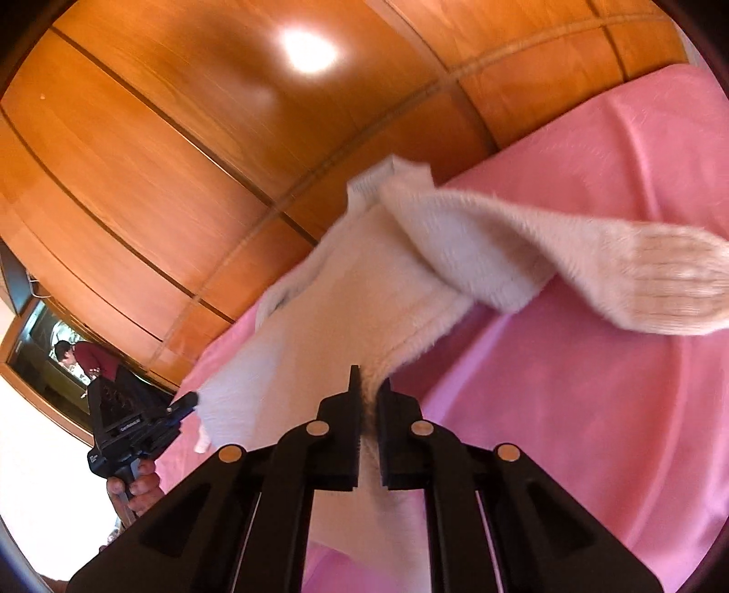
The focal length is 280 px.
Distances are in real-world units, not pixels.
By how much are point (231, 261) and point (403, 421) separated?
0.645 metres

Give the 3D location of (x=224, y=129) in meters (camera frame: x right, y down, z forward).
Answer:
(-0.264, -0.334, 0.411)

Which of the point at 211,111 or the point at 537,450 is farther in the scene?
the point at 211,111

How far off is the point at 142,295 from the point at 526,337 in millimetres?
867

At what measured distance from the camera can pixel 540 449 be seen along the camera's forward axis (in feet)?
0.469

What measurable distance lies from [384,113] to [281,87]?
19.4 centimetres

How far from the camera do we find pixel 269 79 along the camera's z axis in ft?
1.175

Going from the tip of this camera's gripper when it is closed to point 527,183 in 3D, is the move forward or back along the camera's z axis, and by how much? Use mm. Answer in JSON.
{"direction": "forward", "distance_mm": 157}

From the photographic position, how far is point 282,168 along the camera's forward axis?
490 mm

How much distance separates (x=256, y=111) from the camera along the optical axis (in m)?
0.401

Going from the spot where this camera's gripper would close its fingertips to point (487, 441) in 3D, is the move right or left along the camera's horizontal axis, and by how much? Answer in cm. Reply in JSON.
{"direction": "right", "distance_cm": 8.9}

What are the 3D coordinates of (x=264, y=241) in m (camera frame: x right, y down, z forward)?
(-0.223, -0.144, 0.598)

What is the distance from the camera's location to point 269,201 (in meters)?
0.533

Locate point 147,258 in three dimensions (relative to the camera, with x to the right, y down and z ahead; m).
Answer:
(-0.546, -0.118, 0.552)

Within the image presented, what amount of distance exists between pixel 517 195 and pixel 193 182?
58.5 centimetres

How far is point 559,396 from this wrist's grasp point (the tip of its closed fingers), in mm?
141

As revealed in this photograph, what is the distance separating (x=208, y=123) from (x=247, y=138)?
0.291 feet

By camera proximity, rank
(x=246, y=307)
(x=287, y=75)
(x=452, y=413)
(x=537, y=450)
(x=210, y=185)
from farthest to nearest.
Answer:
(x=246, y=307)
(x=210, y=185)
(x=287, y=75)
(x=452, y=413)
(x=537, y=450)

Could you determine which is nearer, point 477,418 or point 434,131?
point 477,418

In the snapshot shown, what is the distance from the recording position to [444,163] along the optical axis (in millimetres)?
486

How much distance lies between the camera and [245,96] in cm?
37.1

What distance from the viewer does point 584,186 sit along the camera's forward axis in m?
0.220

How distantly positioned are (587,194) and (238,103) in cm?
55.6

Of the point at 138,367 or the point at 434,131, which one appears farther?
the point at 138,367

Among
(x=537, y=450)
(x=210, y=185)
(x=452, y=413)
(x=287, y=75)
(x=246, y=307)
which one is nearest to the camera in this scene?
(x=537, y=450)

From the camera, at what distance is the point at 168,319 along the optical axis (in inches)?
27.39

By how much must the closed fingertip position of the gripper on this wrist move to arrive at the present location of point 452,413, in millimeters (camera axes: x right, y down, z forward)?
(71, 51, 77)
